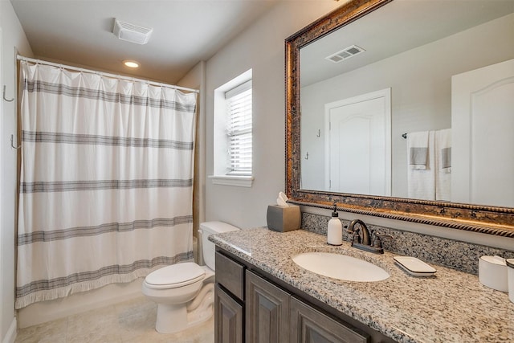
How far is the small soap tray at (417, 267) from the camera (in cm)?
89.5
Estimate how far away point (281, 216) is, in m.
1.490
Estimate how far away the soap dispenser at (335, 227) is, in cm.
121.3
